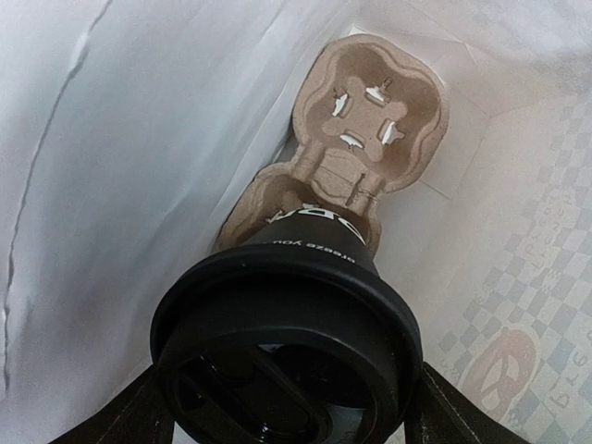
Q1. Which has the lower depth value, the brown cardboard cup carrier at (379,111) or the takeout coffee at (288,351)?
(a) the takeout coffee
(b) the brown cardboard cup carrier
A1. a

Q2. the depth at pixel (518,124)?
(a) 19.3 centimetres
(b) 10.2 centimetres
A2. a

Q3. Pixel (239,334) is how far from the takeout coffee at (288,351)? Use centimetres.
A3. 1.3 centimetres

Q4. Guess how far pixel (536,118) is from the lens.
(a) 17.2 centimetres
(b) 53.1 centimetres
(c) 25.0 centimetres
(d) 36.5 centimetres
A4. a

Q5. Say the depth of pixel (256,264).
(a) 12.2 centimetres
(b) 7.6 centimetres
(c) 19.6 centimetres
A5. b

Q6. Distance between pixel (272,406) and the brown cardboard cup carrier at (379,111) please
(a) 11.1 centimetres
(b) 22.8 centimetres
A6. b

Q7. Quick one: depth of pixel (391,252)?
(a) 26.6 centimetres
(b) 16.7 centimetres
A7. a

